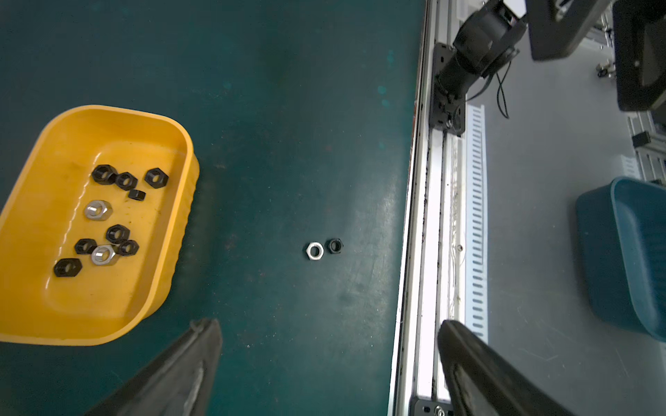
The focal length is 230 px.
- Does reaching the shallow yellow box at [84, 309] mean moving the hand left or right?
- left
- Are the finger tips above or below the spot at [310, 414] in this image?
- above
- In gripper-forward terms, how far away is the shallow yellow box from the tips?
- 0.133 m
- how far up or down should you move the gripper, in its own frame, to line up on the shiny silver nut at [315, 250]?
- down: 0.130 m
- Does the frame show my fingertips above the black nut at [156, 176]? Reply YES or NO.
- NO
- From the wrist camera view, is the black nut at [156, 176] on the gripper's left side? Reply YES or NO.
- YES
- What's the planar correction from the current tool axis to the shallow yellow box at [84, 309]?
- left: 0.295 m; down: 0.148 m
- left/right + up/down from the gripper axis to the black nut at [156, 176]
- left: 0.247 m; down: 0.034 m
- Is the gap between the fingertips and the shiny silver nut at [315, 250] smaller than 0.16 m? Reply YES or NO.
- NO
